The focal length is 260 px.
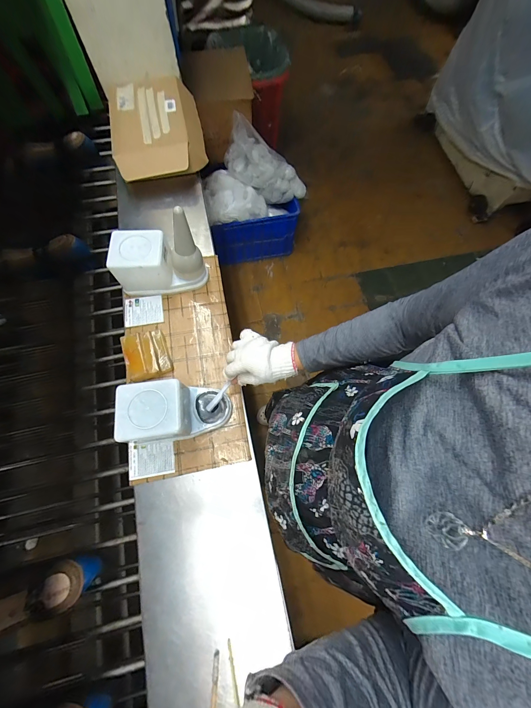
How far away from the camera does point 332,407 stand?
1.198 ft

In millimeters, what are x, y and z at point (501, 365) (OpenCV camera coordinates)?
(142, 7, 159)

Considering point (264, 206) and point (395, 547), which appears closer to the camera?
point (395, 547)

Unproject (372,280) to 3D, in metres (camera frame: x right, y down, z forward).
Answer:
(0.672, -0.458, 1.652)

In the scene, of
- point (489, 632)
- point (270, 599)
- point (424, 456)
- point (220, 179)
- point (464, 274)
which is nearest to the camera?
point (489, 632)

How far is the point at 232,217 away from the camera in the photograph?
1.30 metres

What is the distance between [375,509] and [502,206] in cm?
253.8

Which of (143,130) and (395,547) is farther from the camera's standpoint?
(143,130)

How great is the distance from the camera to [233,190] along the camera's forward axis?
128.6 cm

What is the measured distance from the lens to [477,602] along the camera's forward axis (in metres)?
0.16

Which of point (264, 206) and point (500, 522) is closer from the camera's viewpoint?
point (500, 522)

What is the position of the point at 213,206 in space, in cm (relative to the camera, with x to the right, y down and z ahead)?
(-24.5, -69.8, 125.1)

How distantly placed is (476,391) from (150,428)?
43.5cm

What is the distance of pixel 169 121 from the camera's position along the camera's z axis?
73.6 cm

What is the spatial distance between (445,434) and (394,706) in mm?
219

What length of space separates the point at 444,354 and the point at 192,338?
0.50 m

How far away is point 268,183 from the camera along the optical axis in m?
1.31

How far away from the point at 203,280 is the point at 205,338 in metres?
0.15

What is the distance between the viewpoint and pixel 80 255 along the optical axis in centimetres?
68.4

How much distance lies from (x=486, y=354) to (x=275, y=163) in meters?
1.43

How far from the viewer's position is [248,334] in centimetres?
50.0

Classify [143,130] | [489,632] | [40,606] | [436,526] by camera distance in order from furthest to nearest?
[143,130]
[40,606]
[436,526]
[489,632]

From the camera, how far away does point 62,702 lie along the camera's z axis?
0.40m
